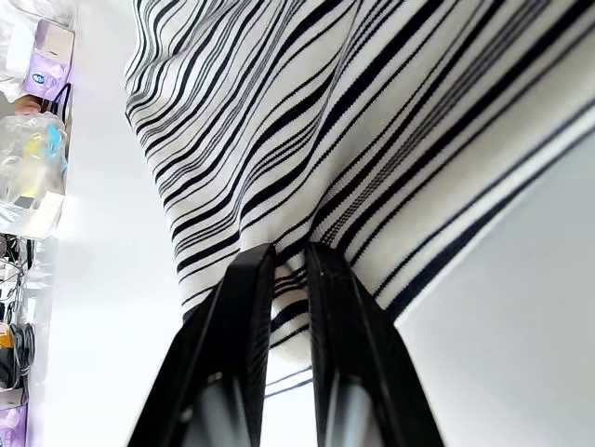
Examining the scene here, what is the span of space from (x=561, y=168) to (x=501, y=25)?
4.6 centimetres

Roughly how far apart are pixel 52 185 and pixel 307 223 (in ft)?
1.698

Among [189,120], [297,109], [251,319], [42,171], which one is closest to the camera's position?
[251,319]

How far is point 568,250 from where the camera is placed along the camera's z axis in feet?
0.217

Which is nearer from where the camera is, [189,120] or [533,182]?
[533,182]

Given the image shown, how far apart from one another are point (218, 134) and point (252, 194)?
0.210 feet

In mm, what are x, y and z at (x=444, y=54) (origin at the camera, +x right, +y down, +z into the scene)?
(47, -60, 91)

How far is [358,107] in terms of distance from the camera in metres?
0.095

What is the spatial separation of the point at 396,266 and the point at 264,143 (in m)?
0.080

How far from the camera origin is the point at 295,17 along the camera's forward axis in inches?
4.87

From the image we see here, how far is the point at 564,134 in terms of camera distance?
0.073 metres

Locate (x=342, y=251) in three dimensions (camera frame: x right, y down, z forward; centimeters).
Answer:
(1.4, 0.4, 8.8)

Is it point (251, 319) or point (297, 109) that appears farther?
point (297, 109)

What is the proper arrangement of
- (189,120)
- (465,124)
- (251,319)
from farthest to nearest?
1. (189,120)
2. (465,124)
3. (251,319)

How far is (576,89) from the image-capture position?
0.071 meters

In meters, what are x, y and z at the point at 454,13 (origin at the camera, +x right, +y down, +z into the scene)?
(0.050, -0.073, 0.090)

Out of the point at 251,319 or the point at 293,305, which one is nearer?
the point at 251,319

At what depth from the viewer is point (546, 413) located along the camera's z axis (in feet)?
0.214

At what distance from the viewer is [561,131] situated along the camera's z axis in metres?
0.073

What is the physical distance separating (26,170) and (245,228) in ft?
1.771

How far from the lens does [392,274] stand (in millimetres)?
82

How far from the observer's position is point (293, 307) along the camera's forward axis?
91mm

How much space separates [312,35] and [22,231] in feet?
1.697
